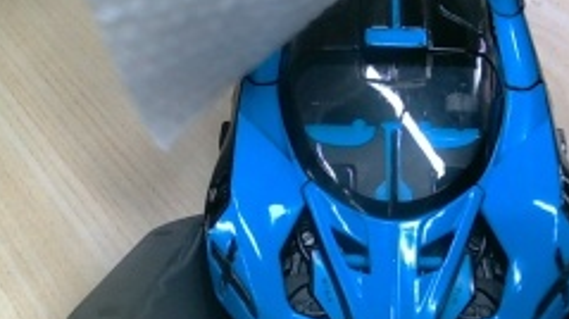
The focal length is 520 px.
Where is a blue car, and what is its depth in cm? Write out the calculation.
Position in the image: (394, 213)
Opposite edges: (206, 205), (565, 163)
Size in the image = √((565 − 206)² + (205 − 163)²) = 361 px
Real size ≈ 5.8 cm
Distance from the camera = focal length × real size / size in the image = 520 × 5.8 / 361 = 8.4 cm
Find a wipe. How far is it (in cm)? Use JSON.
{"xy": [208, 5], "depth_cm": 9.2}
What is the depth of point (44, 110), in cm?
13.4
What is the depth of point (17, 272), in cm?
11.1
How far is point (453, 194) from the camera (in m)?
0.079
